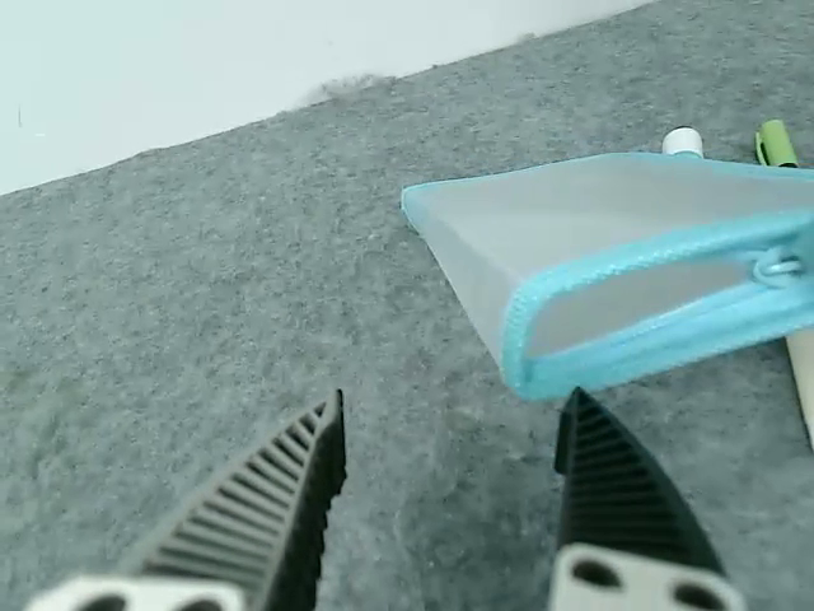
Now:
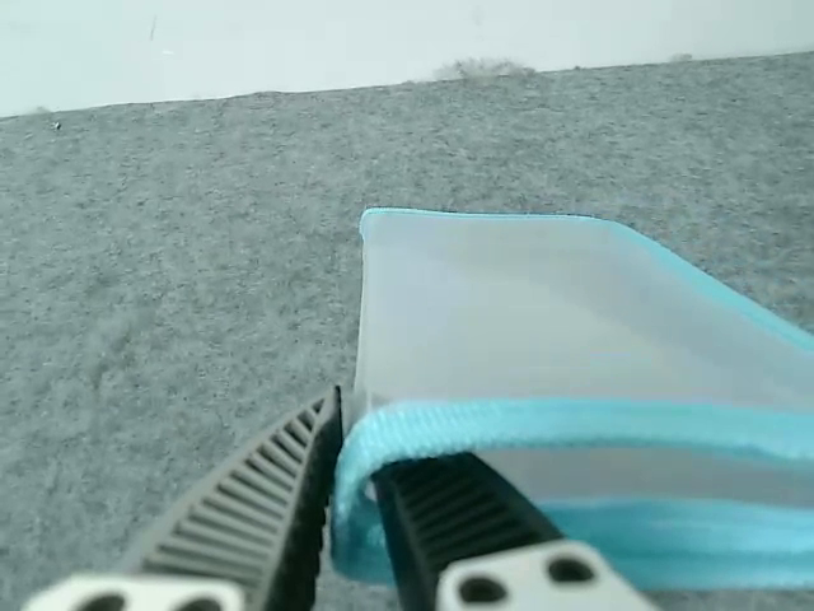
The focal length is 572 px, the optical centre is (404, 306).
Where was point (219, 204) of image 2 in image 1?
[121, 272]
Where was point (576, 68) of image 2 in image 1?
[434, 66]
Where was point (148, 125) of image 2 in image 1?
[38, 209]
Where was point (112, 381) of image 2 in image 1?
[49, 467]
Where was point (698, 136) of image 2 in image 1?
[550, 110]
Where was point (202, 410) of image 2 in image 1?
[140, 473]
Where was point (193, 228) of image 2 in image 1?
[100, 302]
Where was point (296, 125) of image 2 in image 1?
[182, 178]
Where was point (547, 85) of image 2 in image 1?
[410, 89]
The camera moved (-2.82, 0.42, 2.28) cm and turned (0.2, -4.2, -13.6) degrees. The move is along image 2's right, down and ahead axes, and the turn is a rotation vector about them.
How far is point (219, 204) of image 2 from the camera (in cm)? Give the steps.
In image 1: (121, 272)
Lens distortion: small
Corrected for the turn = (121, 272) rotated by (-0.2, 4.2, 13.6) degrees = (186, 216)
Parallax in x = 186 − 219 = -33 px
Pixels from centre = 186 − 404 = -218 px
Depth = (focal length × move right − pixels from centre × move ahead) / parallax = (572 × (-2.82) − (-218) × 2.28) / (-33) = (-1613.04 − (-497.04)) / (-33) = -1116 / (-33) = 33.8 cm
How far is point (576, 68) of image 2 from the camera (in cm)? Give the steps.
In image 1: (434, 66)
Lens distortion: small
Corrected for the turn = (434, 66) rotated by (-0.2, 4.2, 13.6) degrees = (532, 85)
Parallax in x = 532 − 576 = -44 px
Pixels from centre = 532 − 404 = 128 px
Depth = (focal length × move right − pixels from centre × move ahead) / parallax = (572 × (-2.82) − 128 × 2.28) / (-44) = (-1613.04 − 291.84) / (-44) = -1904.88 / (-44) = 43.3 cm
